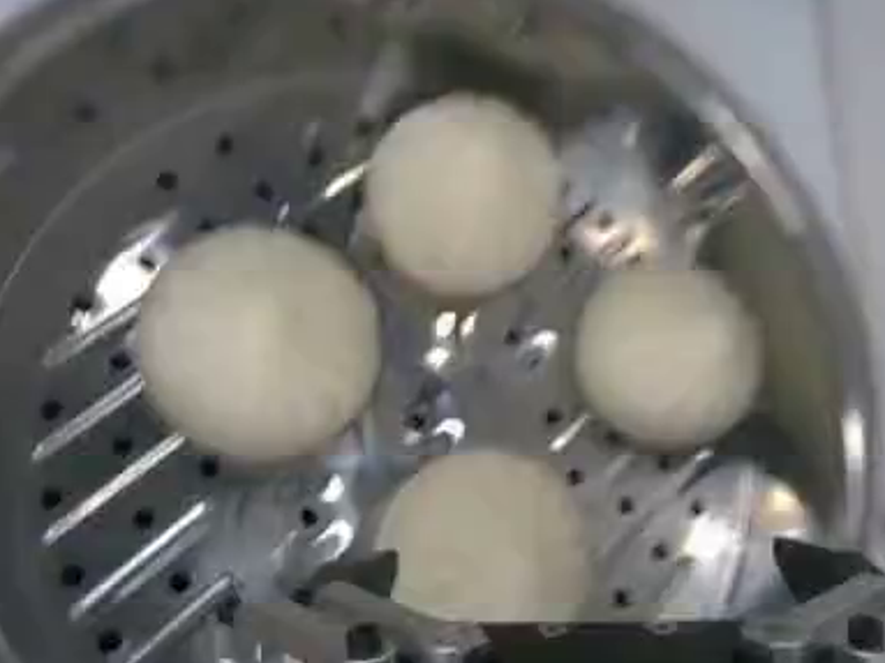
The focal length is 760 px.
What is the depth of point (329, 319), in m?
0.23
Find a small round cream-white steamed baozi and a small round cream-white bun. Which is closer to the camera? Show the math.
Small round cream-white steamed baozi: pixel (257, 319), depth ≈ 22.1 cm
Small round cream-white bun: pixel (668, 349), depth ≈ 26.9 cm
Comparison: 22.1 < 26.9
Answer: small round cream-white steamed baozi
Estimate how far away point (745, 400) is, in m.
0.28
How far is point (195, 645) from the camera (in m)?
0.23
